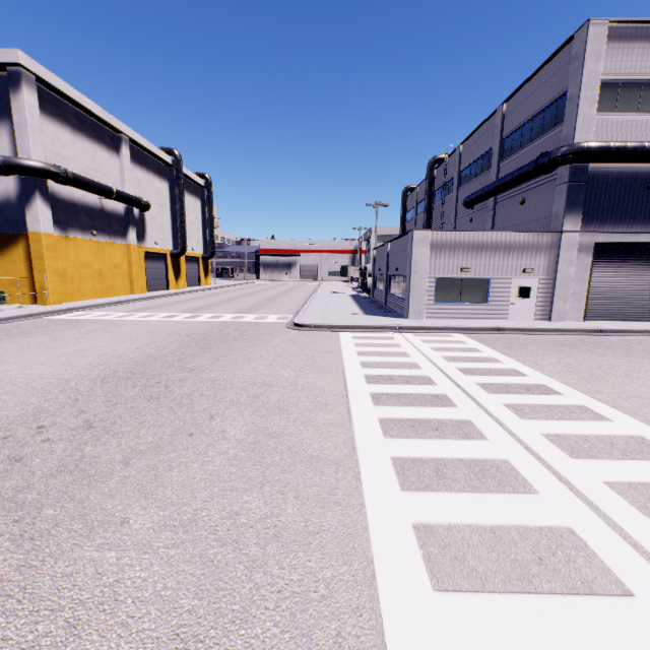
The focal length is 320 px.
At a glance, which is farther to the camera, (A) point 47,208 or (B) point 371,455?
(A) point 47,208

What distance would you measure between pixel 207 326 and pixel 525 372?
46.3 ft

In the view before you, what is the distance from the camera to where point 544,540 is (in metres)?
3.63

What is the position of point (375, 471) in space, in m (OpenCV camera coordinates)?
(0.75, 2.19, 4.84)

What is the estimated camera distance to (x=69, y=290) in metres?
25.0

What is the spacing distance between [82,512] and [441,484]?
463 cm

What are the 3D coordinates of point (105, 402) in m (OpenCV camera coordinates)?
(-4.87, 1.72, 7.19)

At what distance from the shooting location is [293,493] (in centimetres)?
436

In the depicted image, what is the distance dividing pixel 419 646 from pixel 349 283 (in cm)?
6953

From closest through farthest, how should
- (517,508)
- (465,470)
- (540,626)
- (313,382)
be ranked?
1. (540,626)
2. (517,508)
3. (465,470)
4. (313,382)

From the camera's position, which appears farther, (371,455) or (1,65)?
(1,65)

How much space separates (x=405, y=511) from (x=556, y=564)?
5.08ft

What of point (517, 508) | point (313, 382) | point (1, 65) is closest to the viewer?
point (517, 508)

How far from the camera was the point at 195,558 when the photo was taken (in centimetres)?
336

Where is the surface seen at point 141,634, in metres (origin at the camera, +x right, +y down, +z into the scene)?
(-1.50, 2.53, 2.65)

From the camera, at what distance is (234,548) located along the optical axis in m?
3.47

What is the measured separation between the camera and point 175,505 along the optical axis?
13.5ft

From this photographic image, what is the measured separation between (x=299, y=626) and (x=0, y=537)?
3465 mm

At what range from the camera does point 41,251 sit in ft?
72.9

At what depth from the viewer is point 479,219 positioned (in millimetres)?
27625

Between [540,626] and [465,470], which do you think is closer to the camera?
[540,626]

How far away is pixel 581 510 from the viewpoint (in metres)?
4.11

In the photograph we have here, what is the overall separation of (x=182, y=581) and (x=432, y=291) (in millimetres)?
17533
